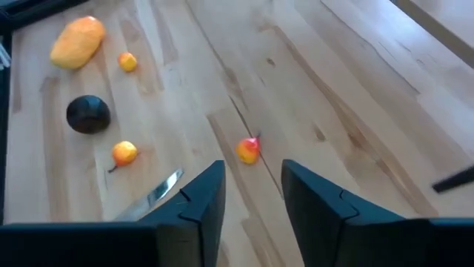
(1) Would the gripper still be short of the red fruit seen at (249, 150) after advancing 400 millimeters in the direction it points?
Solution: No.
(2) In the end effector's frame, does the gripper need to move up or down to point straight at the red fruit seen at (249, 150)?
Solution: Down.
